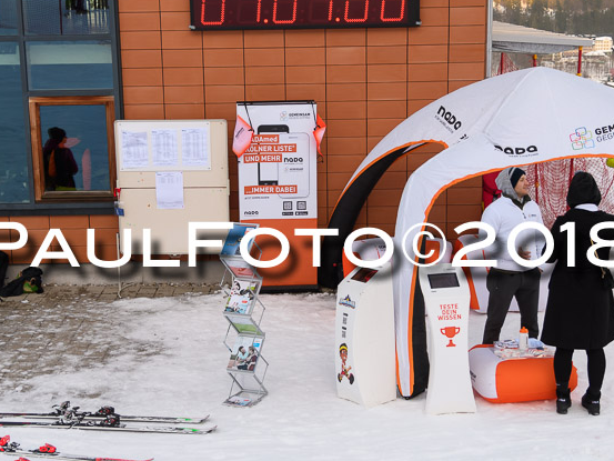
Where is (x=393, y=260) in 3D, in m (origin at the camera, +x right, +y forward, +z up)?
(0.66, 5.84, -0.23)

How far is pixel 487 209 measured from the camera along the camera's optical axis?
6461 millimetres

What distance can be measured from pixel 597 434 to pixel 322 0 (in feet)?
18.4

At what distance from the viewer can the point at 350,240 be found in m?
8.50

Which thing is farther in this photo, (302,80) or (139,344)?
(302,80)

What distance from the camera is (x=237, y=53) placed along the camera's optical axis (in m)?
8.94

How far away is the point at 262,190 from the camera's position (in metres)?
8.52

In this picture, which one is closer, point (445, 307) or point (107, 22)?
point (445, 307)

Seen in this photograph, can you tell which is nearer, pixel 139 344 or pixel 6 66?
pixel 139 344

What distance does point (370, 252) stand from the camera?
8254mm

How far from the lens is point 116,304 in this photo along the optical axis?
8553mm

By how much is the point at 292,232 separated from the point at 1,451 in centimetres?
436

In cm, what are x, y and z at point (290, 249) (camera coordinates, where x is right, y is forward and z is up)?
(-19, 871, -21)

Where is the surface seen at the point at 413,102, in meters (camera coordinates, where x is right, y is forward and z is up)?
(1.25, 8.99, 1.50)

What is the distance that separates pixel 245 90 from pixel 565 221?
4.69 metres

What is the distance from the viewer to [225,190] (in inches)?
341

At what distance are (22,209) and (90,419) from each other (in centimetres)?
444

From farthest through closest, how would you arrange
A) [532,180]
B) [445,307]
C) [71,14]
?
1. [532,180]
2. [71,14]
3. [445,307]

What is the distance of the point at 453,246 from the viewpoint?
906 cm

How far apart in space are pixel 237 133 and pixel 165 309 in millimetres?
2075

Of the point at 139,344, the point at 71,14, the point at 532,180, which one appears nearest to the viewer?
the point at 139,344

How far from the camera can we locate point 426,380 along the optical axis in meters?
5.89

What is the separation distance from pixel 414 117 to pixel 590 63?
26741 millimetres
